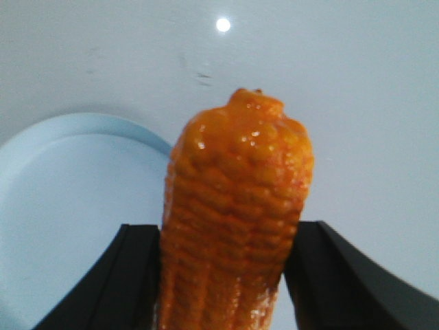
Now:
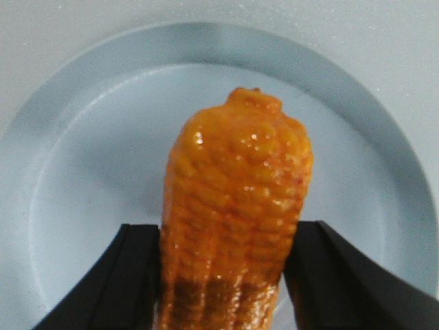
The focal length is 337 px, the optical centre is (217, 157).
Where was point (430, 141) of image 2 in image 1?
hidden
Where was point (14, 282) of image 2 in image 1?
out of view
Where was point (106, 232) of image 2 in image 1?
[26, 236]
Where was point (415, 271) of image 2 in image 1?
hidden
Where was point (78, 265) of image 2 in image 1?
[10, 259]
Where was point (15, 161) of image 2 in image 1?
out of view
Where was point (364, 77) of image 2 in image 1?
[158, 128]
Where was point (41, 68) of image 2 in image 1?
out of view
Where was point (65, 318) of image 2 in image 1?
on the gripper
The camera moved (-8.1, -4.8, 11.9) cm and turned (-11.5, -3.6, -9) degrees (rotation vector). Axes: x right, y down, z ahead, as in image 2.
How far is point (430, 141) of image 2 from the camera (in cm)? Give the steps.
Same point in image 1: hidden, so can't triangulate
Estimated depth: about 13.8 cm
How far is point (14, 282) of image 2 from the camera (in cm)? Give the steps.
Same point in image 1: out of view, so can't triangulate
Estimated depth: about 14.8 cm
